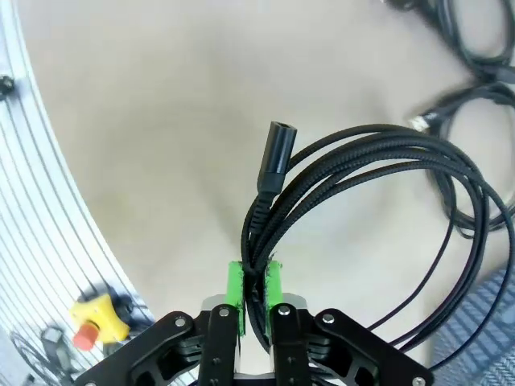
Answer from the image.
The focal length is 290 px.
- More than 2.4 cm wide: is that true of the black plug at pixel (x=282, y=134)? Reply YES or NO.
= NO
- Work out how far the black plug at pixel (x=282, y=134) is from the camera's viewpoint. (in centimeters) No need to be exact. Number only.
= 12
